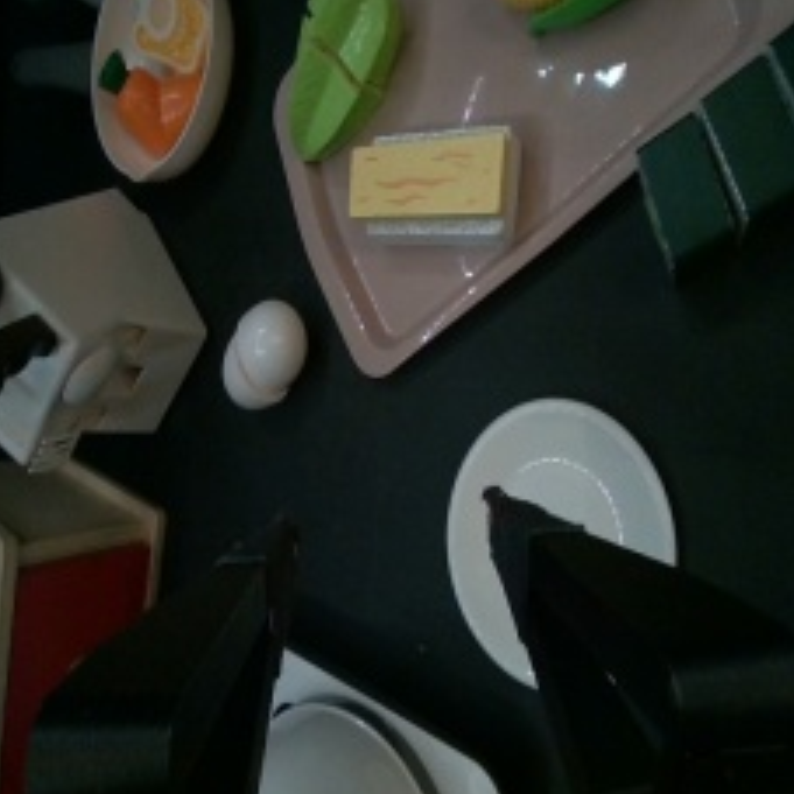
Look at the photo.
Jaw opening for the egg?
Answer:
3.8 cm
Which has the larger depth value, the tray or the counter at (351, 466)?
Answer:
the counter
